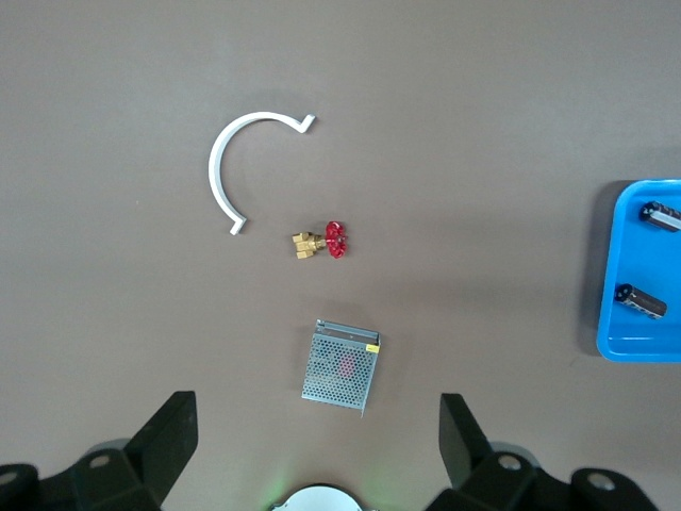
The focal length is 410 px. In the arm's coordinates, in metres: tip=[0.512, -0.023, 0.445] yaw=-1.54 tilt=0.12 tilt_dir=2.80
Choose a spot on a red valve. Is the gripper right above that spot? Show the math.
Red valve: at (336, 245)
Going straight down, the gripper lands at: (349, 242)
Gap right in the image ≈ -0.017 m
Gap up in the image ≈ 0.002 m
Image right, in the arm's axes = (cos(yaw), sin(yaw)) = (cos(-1.54), sin(-1.54)) = (0.031, -1.000)
Image up, in the arm's axes = (-sin(yaw), cos(yaw)) = (1.000, 0.031)
Move = gap right * image right + gap up * image up = -0.017 * (0.031, -1.000) + 0.002 * (1.000, 0.031) = (0.001, 0.017) m
New position = tip + move = (0.512, -0.023) + (0.001, 0.017) = (0.513, -0.006) m
Length of the move = sqrt(0.001^2 + 0.017^2) = 0.017 m
Lined up (within 0.02 m)? 0.017 < 0.02, so yes
